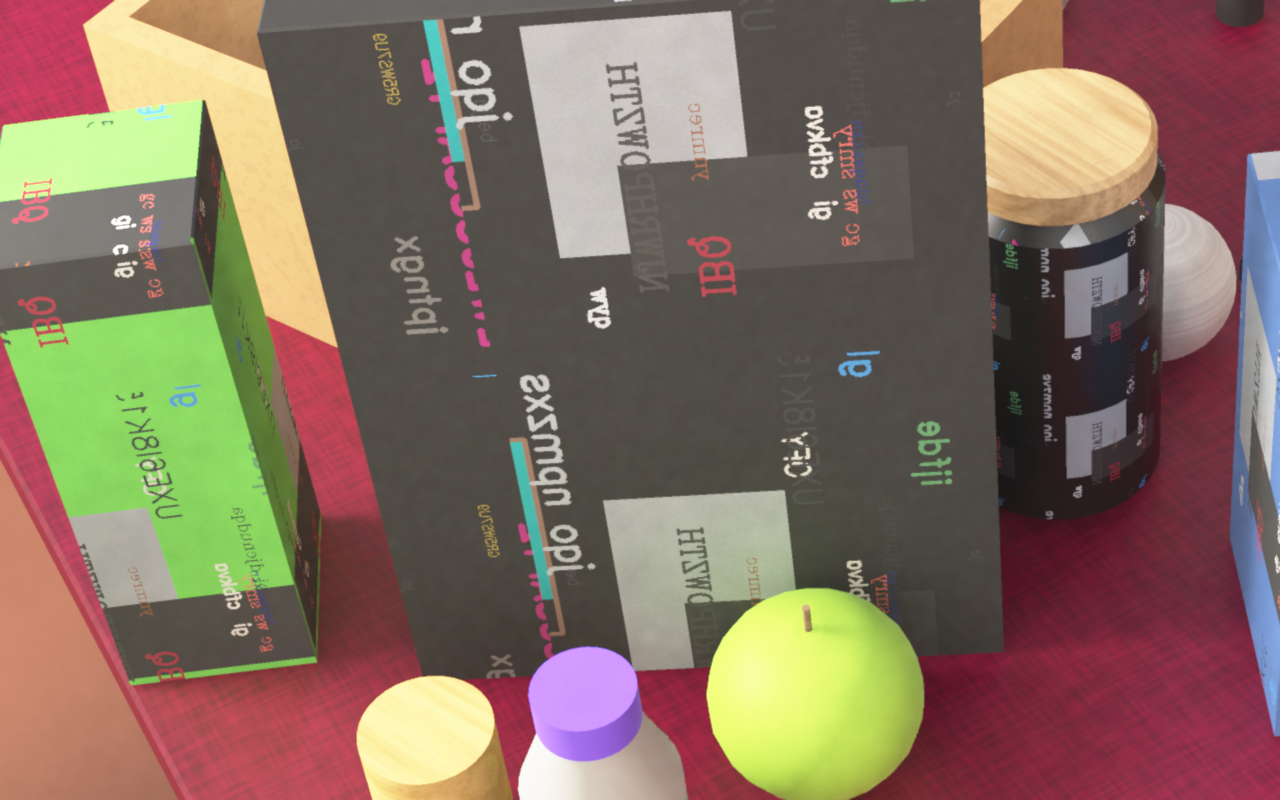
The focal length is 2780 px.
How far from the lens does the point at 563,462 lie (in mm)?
866

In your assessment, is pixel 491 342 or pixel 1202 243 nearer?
pixel 491 342

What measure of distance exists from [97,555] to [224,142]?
188 millimetres

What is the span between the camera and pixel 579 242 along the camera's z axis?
80.3 centimetres

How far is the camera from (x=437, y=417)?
0.854 m

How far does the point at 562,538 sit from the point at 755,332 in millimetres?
109

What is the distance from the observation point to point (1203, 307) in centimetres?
97.8

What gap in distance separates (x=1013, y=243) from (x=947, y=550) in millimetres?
100

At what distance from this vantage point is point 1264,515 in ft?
2.831

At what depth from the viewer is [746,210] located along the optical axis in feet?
2.600

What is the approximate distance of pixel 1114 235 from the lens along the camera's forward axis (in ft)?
2.856

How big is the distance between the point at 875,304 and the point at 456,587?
18.2 centimetres

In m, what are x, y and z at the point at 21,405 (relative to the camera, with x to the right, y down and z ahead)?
(-0.237, 0.002, 1.066)

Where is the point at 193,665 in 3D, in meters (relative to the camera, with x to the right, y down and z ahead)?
(-0.152, 0.091, 0.950)

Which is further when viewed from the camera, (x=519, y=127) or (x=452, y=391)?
(x=452, y=391)

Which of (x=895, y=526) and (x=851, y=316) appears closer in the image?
(x=851, y=316)

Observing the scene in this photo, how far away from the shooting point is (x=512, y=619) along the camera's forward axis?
0.917 meters
